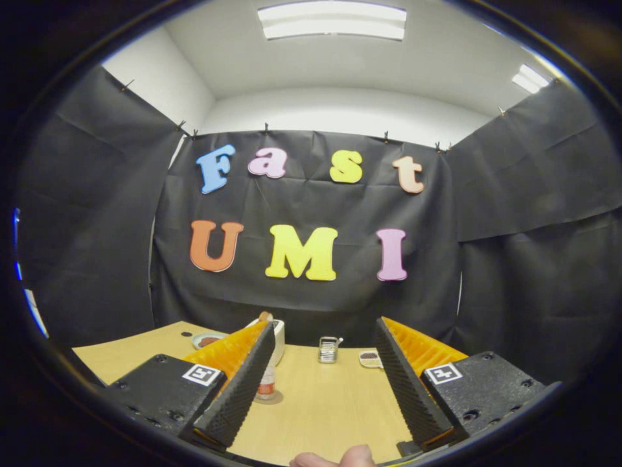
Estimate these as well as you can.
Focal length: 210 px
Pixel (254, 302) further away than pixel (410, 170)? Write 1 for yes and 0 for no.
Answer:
0
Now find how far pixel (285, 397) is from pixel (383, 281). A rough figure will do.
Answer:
Around 0.77m
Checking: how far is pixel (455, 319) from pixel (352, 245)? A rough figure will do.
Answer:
Around 0.77m
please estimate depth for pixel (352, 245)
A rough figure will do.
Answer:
Around 1.07m
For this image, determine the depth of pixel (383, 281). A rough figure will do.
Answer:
Around 0.99m
